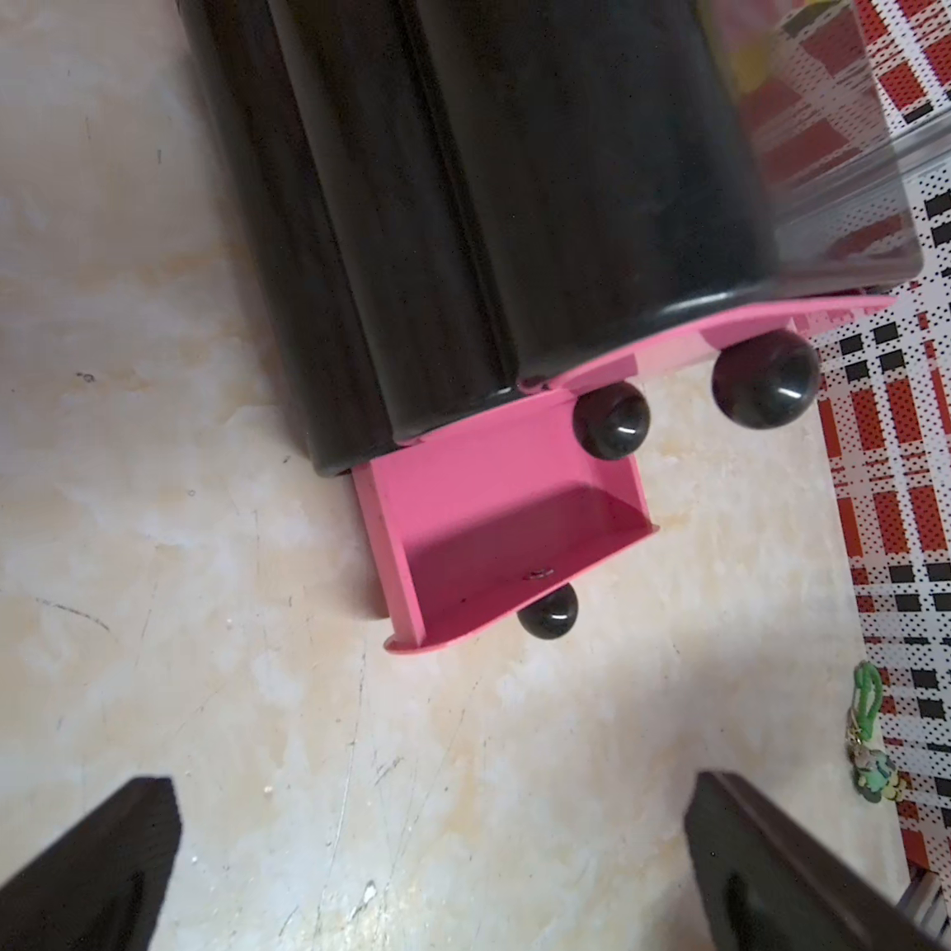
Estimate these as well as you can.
Question: Describe the move, relative to the hand, that would put the fingertips at the drawer chest at pixel <529, 172>. In cm, please.
Answer: 2.2 to the right, 9.1 up, 7.2 forward

